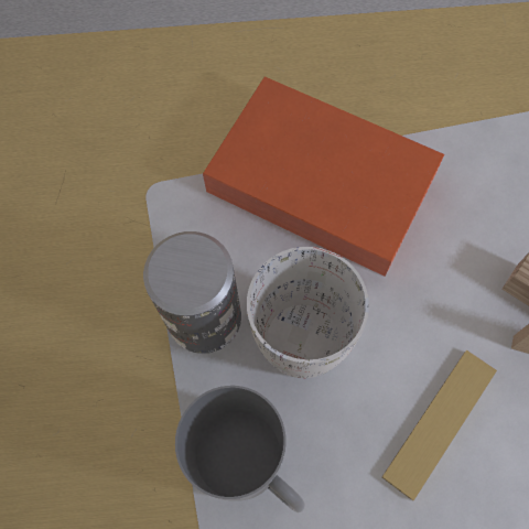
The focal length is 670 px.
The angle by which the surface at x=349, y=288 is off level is 87°.
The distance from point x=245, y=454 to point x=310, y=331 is 11.9cm.
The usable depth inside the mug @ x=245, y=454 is 9.6cm.
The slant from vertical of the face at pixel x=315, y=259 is 2°.
